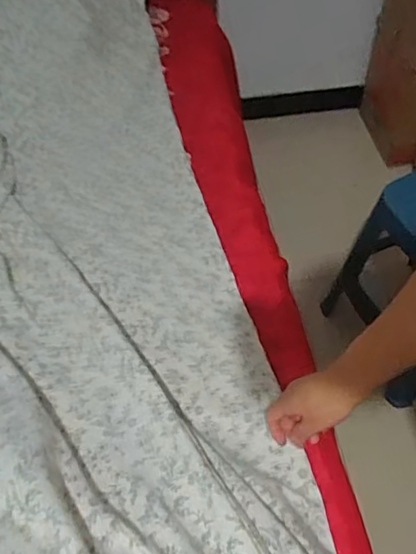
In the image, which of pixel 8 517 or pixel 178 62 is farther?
pixel 178 62

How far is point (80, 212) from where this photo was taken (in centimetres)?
106.8

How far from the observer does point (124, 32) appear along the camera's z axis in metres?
1.32

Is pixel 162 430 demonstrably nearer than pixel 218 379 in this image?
Yes

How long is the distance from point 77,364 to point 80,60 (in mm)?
766

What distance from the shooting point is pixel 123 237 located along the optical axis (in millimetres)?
1022

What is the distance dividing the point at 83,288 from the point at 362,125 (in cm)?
149.3

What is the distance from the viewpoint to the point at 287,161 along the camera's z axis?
2.05 meters

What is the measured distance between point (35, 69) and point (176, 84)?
35.4 cm

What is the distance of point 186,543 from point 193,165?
0.73 m

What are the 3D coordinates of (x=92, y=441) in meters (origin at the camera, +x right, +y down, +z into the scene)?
(-0.152, 0.219, 0.720)

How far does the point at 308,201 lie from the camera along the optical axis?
2189mm

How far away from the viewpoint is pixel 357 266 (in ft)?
4.34

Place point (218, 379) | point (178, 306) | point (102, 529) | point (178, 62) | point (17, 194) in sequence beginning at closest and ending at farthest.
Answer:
point (102, 529)
point (218, 379)
point (178, 306)
point (17, 194)
point (178, 62)

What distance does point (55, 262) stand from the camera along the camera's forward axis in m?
0.92

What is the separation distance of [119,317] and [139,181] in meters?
0.33

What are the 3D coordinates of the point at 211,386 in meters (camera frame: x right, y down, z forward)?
(0.007, 0.167, 0.814)

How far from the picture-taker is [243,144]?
1146mm

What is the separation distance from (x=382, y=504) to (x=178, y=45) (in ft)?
4.03

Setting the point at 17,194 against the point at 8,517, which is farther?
the point at 17,194

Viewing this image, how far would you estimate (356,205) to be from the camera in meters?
2.25

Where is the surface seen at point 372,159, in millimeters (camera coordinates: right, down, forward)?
(657, -463, 2130)

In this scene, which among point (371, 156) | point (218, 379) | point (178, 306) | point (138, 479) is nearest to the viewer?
point (138, 479)
